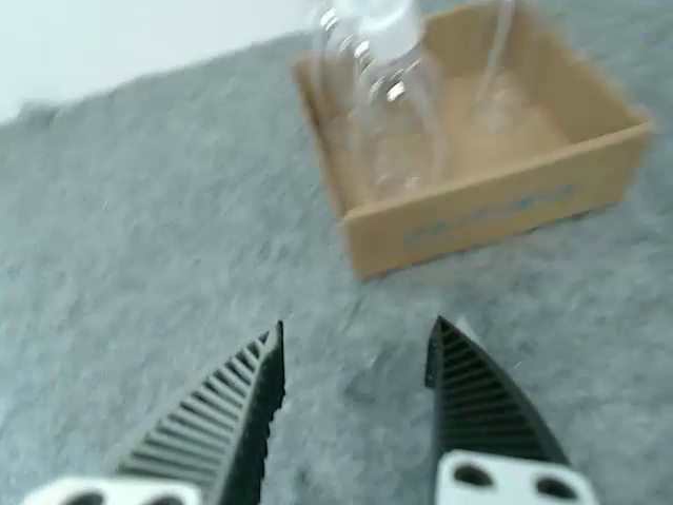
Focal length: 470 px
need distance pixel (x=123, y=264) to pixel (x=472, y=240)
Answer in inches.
About 8.4 in, straight-line.
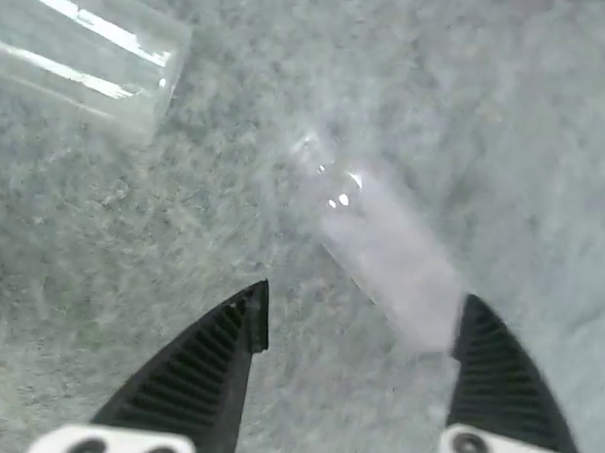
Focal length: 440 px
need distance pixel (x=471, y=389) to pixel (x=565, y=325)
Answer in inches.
About 8.4 in, straight-line.
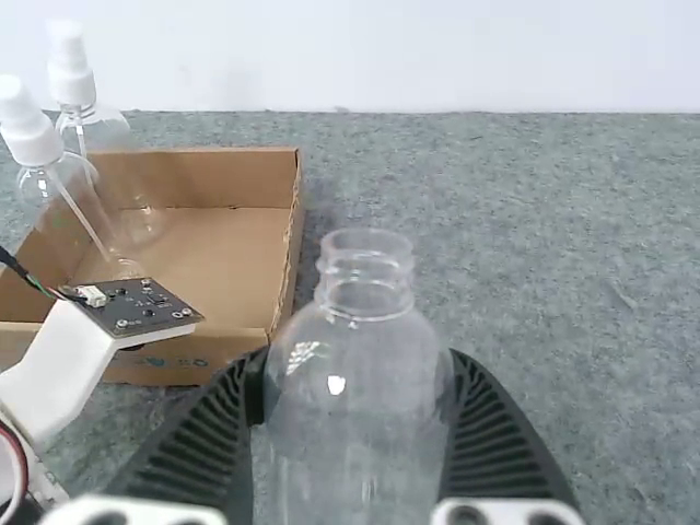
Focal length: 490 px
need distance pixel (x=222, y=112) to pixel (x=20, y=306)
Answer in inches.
About 10.9 in, straight-line.
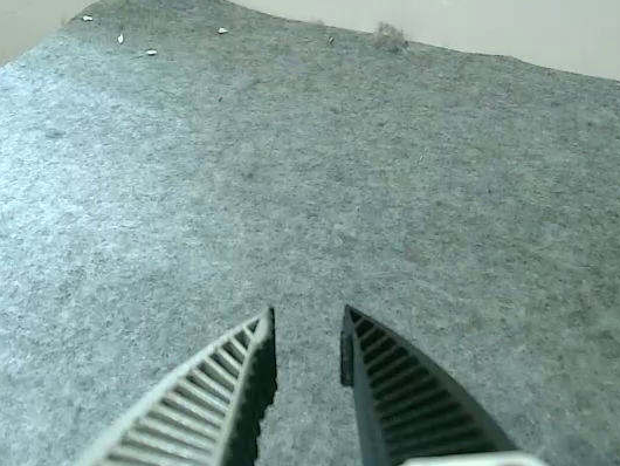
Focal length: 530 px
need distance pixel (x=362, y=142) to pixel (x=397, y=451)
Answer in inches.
About 12.7 in, straight-line.
